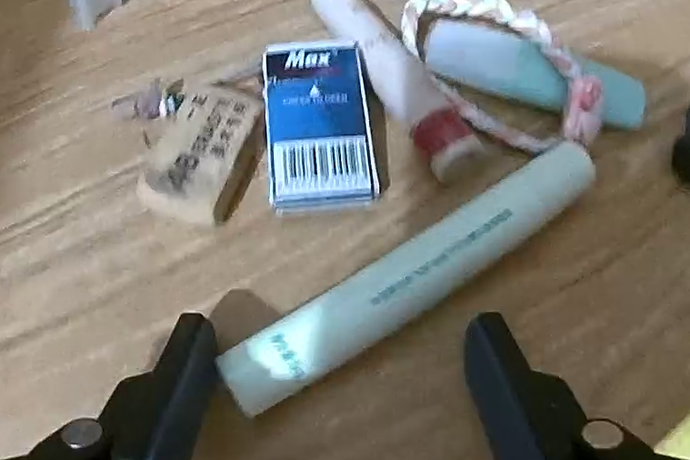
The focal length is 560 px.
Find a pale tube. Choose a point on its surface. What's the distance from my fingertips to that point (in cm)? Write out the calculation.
Where the fingertips would meet: pixel (340, 331), depth: about 13.1 cm
Pale tube: pixel (409, 280), depth: about 12.0 cm
Forward = object depth - fingertip depth = 12.0 - 13.1 = -1.1 cm
Right of the fingertips: about 1.5 cm
Down from the fingertips: about -1.4 cm
Straight-line distance = sqrt(forward^2 + right^2 + down^2) = sqrt((-1.1)^2 + 1.5^2 + (-1.4)^2) = 2.3 cm
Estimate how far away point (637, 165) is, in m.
0.157
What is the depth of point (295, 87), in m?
0.153
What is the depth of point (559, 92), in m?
0.158
